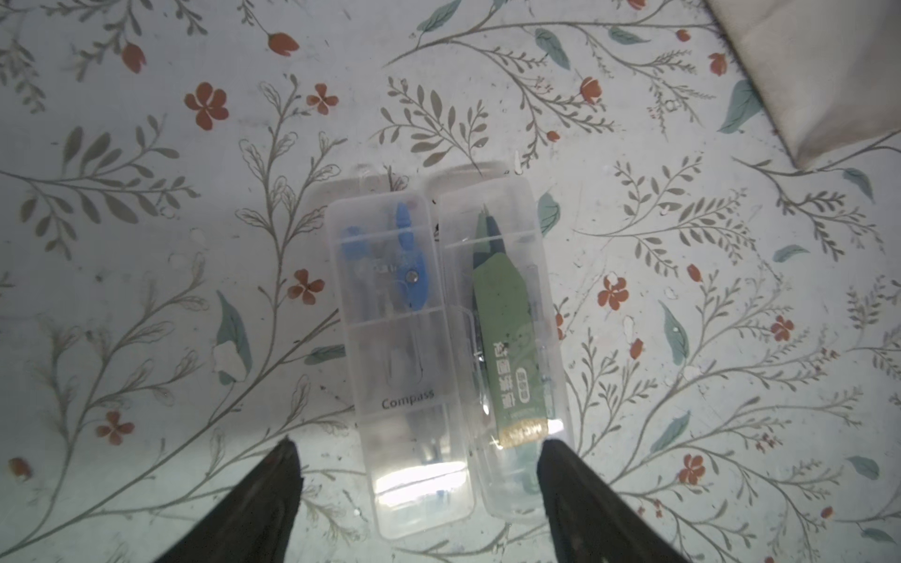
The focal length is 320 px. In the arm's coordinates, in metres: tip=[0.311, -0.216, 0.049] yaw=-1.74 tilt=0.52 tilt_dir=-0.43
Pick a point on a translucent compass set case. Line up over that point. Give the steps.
Translucent compass set case: at (455, 364)
Where the gripper would land: (418, 418)
Offset right in the image ≈ 0.015 m
Offset up in the image ≈ 0.019 m
Image right, in the arm's axes = (cos(yaw), sin(yaw)) = (cos(-1.74), sin(-1.74)) = (-0.168, -0.986)
Image up, in the arm's axes = (-sin(yaw), cos(yaw)) = (0.986, -0.168)
Move = offset right · image right + offset up · image up = 0.015 · (-0.168, -0.986) + 0.019 · (0.986, -0.168) = (0.016, -0.018) m
New position = tip + move = (0.311, -0.216) + (0.016, -0.018) = (0.327, -0.234) m
Distance to move = √(0.016² + (-0.018)²) = 0.024 m
Lined up to begin with (within 0.02 m)? 0.024 ≥ 0.02, so no
